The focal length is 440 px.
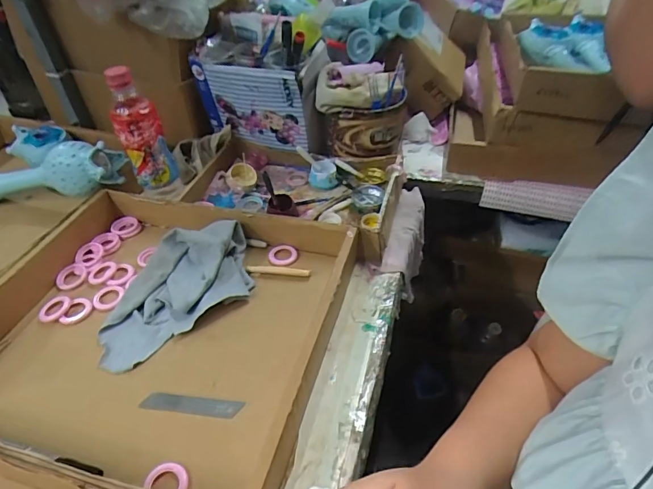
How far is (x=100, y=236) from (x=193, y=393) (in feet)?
0.963

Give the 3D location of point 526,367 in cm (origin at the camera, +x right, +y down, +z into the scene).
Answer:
(16.6, 10.3, 36.5)

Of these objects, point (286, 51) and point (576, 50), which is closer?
point (286, 51)

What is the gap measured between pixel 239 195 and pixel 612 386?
20.34 inches

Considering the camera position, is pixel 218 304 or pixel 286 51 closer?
pixel 218 304

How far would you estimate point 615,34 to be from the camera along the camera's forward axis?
14.34 inches

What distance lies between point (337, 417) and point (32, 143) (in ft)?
2.094

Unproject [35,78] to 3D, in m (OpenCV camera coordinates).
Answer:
(-0.509, -0.290, 0.764)

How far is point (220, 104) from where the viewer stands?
0.684 metres

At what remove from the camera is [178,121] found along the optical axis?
2.337 feet

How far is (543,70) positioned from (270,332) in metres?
0.476

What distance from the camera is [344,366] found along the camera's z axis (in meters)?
0.461

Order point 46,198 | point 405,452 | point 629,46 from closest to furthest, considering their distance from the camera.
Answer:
point 629,46
point 46,198
point 405,452

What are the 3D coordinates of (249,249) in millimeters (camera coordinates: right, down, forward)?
(-104, 7, 593)

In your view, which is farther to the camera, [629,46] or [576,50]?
[576,50]

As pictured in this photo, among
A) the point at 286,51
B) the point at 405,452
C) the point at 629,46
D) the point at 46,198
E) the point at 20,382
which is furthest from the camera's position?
the point at 405,452

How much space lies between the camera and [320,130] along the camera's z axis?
68.5 cm

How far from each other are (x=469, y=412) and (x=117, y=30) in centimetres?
64.0

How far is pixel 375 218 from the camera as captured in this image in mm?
615

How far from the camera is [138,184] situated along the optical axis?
629 mm

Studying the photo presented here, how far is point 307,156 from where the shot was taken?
686mm

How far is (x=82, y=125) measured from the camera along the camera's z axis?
0.762m

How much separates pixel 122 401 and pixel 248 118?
0.440 m
